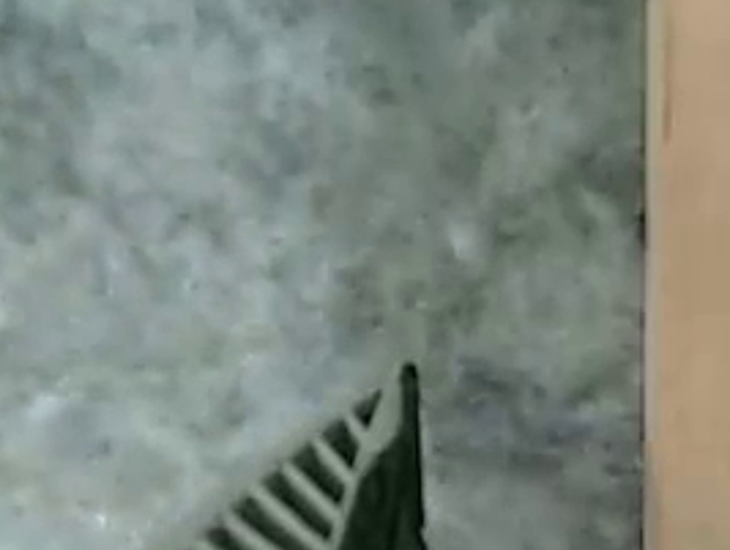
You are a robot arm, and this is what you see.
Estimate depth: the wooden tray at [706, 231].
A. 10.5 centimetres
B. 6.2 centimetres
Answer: A. 10.5 centimetres
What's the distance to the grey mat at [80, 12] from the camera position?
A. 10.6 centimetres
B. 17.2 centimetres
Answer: A. 10.6 centimetres
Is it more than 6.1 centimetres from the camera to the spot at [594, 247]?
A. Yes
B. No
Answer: A. Yes
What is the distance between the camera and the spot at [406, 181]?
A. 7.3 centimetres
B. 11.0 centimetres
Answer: B. 11.0 centimetres
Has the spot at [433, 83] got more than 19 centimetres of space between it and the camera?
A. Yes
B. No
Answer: B. No
